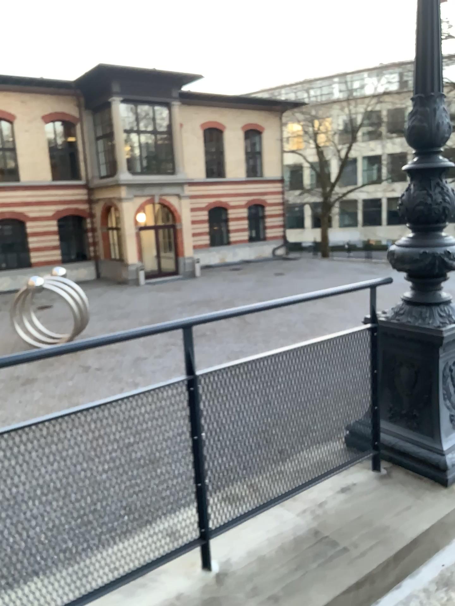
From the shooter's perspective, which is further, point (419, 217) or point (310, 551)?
point (419, 217)

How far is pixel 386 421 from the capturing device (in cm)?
272

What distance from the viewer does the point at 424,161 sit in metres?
2.52

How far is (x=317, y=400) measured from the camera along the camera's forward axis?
7.67 ft

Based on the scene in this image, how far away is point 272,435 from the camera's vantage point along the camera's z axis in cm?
219

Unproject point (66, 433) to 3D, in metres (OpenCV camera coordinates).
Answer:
(-0.51, 0.43, 1.62)

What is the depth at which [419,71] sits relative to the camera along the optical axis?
2455 millimetres

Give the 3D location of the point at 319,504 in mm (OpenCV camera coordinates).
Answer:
(436, 971, 2381)

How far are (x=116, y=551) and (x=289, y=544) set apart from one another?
28.8 inches

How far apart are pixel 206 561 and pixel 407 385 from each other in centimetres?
135

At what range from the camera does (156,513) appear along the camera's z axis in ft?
6.13

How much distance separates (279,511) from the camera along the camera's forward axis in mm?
2326

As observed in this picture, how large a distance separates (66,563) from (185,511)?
18.0 inches

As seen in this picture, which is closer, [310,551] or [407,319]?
[310,551]

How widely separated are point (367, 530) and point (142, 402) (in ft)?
3.86

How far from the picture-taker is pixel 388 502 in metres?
2.38

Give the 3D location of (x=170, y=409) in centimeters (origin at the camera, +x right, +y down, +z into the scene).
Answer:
(-20, 41, 186)

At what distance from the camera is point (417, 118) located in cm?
248

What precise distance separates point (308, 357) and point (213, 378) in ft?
1.71

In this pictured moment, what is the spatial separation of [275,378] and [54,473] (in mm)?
951
